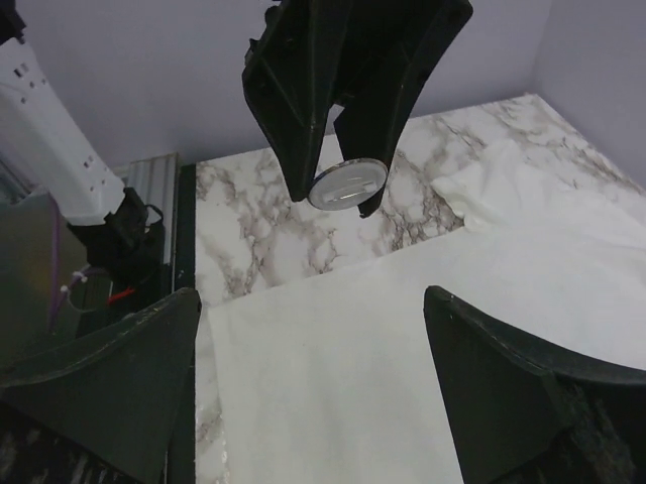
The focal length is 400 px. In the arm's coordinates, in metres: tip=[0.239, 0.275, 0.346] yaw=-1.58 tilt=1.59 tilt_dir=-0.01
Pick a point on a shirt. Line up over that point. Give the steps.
Shirt: pixel (333, 383)
Where the gripper would land: (343, 476)
Error right in the picture ≈ -0.009 m
Error up in the picture ≈ 0.097 m
Picture right, in the arm's axes = (cos(yaw), sin(yaw)) = (cos(-1.58), sin(-1.58)) = (-0.009, -1.000)
Picture up, in the arm's axes = (-sin(yaw), cos(yaw)) = (1.000, -0.009)
Move = error right × picture right + error up × picture up = -0.009 × (-0.009, -1.000) + 0.097 × (1.000, -0.009) = (0.097, 0.008) m
New position = tip + move = (0.239, 0.275) + (0.097, 0.008) = (0.336, 0.283) m
Distance to move = √(0.097² + 0.008²) = 0.097 m
Lined up already (within 0.02 m)? 0.097 ≥ 0.02, so no
